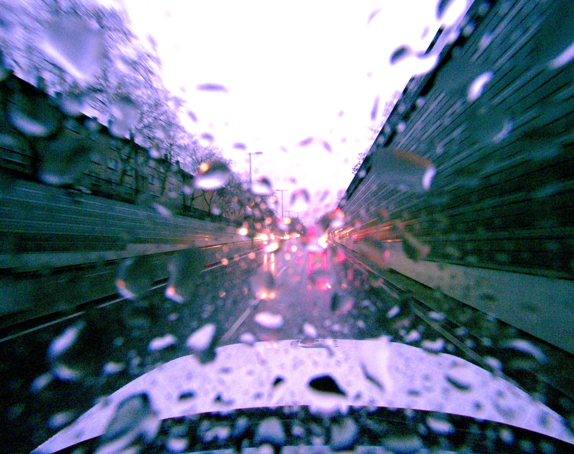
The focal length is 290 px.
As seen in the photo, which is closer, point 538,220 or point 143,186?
point 538,220

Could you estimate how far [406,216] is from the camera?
27.7 feet

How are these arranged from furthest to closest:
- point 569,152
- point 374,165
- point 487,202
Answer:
point 374,165 > point 487,202 > point 569,152

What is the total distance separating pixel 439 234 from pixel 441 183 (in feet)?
3.70

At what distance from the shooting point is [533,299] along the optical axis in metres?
3.42

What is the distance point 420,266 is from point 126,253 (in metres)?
21.3

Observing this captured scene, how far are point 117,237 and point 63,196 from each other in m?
4.91

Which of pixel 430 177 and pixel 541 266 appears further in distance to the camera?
pixel 430 177

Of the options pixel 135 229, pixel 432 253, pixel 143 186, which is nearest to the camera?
pixel 432 253

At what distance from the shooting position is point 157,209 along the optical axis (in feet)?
86.9

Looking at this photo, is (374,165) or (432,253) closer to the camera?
(432,253)

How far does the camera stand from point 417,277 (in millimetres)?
7564

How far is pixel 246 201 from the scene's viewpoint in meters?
70.7

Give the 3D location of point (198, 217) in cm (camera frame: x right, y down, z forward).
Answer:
(-1044, -106, 3541)

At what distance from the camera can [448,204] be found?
5.75 meters

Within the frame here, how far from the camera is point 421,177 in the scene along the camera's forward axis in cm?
715

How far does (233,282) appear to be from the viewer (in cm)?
938

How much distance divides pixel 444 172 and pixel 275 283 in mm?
5614

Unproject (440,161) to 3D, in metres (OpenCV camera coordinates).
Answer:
(3.40, -1.42, 6.10)

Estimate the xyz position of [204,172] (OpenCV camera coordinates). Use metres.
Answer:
(-13.34, -8.74, 48.38)

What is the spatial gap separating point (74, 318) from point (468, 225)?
24.6 ft

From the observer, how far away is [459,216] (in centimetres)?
534

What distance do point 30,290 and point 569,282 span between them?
26.6 feet
